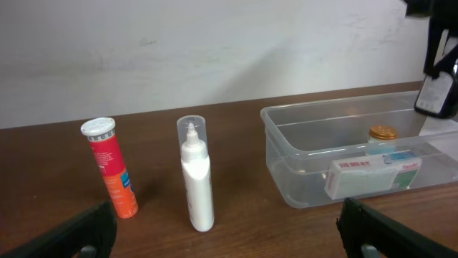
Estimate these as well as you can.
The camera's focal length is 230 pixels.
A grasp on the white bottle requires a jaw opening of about 0.03 metres.
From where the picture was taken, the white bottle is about 0.24 metres away.
